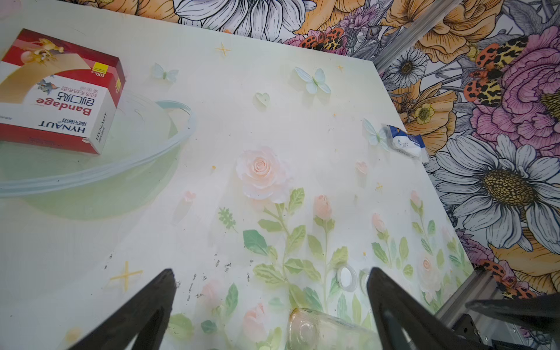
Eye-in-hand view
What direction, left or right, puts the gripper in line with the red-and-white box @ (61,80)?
Left, no doubt.
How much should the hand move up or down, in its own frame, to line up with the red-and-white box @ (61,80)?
Shift 6.9 cm up.
